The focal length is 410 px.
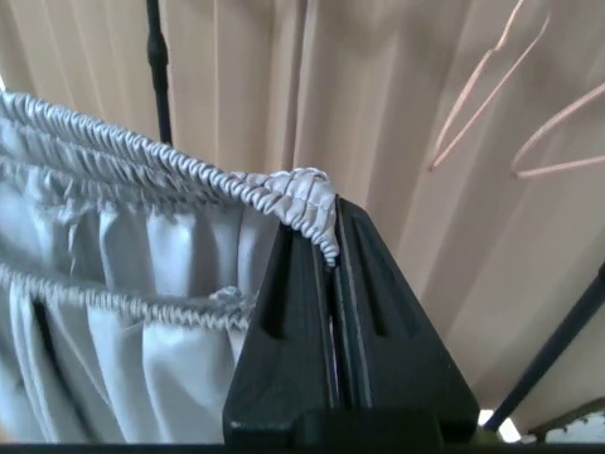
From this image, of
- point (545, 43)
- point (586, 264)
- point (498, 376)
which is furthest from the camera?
point (498, 376)

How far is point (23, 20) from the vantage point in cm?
102.2

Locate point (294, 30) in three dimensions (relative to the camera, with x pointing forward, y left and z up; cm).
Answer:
(74.6, 1.5, 35.4)

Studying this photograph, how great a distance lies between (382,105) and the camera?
74.2 centimetres

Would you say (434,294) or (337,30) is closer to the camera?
(337,30)

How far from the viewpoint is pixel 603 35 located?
56.3cm

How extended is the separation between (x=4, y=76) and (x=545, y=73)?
4.553ft

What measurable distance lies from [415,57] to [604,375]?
613 mm

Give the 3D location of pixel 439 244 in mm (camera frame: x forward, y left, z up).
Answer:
(870, -286, -36)

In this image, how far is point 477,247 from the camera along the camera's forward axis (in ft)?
2.73

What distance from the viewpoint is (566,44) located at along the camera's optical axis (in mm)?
585

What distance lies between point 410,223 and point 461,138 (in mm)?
217

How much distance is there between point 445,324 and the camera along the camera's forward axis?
993mm

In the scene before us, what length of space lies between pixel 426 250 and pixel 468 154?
240 millimetres

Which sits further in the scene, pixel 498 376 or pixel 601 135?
pixel 498 376

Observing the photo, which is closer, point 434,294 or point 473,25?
point 473,25

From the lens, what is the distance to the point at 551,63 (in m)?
0.61

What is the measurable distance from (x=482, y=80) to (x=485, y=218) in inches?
10.23

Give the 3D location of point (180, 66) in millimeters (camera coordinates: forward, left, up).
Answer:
(923, 274, 361)

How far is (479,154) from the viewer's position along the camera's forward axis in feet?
2.38

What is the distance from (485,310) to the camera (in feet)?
3.01

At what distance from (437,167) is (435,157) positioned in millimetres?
22

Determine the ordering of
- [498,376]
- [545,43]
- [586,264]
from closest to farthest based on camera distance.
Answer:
1. [545,43]
2. [586,264]
3. [498,376]
